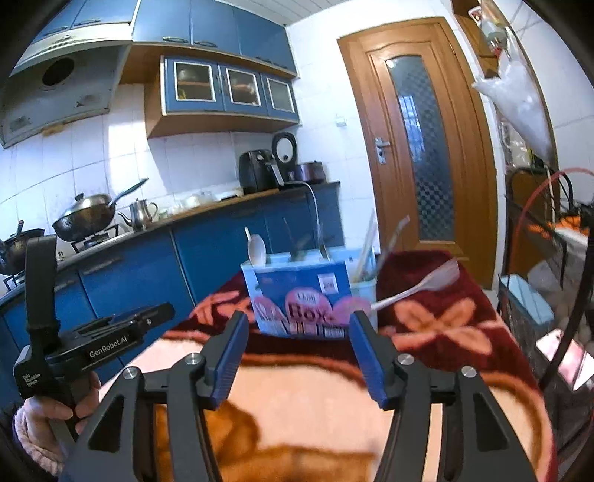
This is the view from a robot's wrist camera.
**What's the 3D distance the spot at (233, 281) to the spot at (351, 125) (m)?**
1.39 meters

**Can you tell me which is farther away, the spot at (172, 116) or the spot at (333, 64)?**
the spot at (333, 64)

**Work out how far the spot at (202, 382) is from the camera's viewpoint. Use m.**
0.07 meters

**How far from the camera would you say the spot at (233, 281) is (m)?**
0.58 meters

